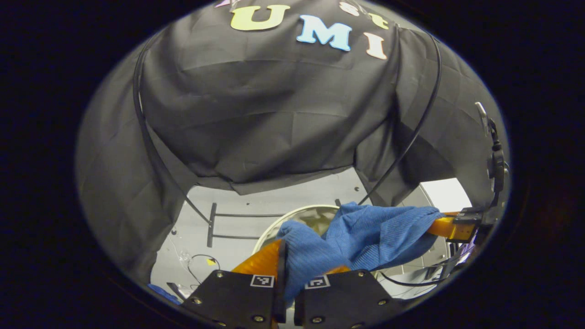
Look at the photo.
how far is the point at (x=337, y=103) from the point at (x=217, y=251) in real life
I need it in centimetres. 130 centimetres
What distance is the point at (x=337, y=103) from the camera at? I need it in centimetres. 84 centimetres
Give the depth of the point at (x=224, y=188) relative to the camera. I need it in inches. 41 inches
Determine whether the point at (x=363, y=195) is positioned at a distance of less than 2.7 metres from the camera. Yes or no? yes
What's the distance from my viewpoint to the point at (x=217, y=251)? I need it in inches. 25 inches
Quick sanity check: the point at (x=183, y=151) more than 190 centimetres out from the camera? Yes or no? no
